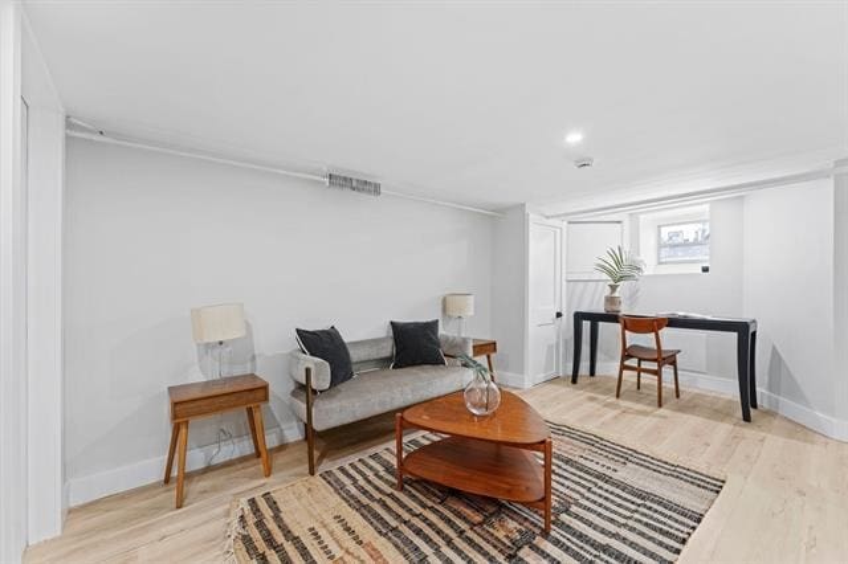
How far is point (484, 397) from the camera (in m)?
2.34
